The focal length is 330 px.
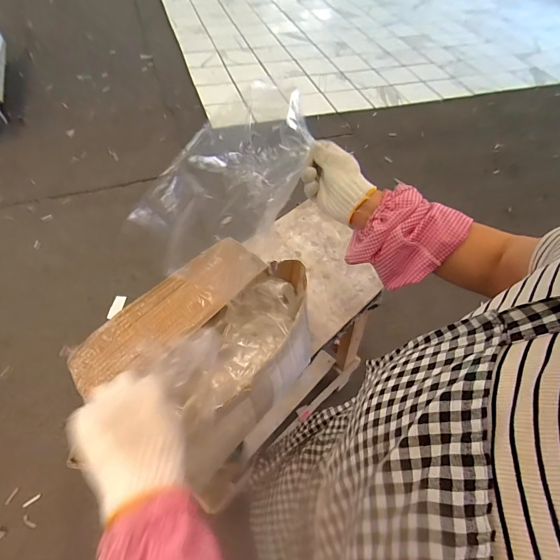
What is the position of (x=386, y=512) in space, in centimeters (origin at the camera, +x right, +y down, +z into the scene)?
(6.3, 13.8, 19.7)

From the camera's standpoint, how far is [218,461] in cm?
50.2

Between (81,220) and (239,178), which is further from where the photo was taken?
(81,220)

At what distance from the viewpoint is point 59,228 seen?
1.826m

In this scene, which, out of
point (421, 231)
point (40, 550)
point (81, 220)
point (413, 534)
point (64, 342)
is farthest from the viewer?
point (81, 220)

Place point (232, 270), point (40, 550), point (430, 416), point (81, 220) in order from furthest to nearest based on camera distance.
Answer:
point (81, 220) → point (40, 550) → point (232, 270) → point (430, 416)

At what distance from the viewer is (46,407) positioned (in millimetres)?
1292

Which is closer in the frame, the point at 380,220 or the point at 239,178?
the point at 239,178

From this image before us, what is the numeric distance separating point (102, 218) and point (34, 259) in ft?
1.270

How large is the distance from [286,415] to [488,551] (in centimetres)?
96.4

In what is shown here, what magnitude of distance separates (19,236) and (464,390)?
220.1cm

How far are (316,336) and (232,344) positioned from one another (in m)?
0.181

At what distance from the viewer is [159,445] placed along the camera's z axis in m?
0.290

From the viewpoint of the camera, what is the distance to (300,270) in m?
0.556

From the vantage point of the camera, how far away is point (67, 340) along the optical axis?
56.27 inches

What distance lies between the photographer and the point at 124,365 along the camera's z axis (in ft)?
1.442

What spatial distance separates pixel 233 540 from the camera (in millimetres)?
989

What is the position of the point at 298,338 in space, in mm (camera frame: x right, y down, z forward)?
(29, 93, 533)

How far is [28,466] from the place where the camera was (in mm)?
1150

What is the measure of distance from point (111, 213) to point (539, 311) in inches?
76.59

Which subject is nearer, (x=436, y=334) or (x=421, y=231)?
(x=436, y=334)

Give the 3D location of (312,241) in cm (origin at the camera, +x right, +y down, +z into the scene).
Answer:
(8.3, -10.0, 85.7)

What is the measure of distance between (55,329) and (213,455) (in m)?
1.274
